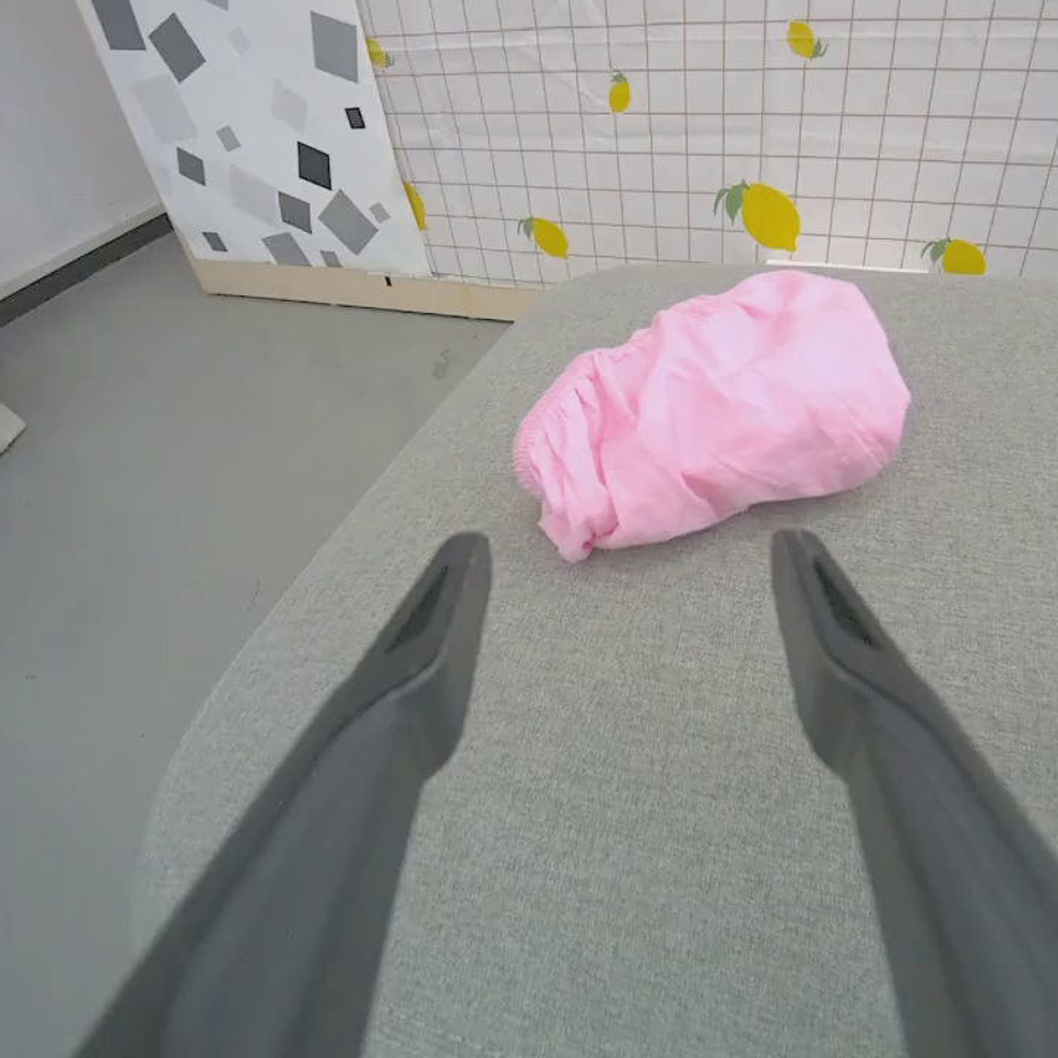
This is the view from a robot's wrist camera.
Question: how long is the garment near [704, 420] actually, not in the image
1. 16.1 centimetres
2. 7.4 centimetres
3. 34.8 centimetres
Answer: 1.

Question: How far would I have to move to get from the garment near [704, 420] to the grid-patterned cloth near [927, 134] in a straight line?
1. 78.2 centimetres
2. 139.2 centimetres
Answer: 1.

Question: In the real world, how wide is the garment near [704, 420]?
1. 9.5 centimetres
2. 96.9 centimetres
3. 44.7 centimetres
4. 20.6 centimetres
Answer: 1.

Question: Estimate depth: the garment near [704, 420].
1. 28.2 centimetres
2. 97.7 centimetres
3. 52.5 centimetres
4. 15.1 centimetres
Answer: 1.

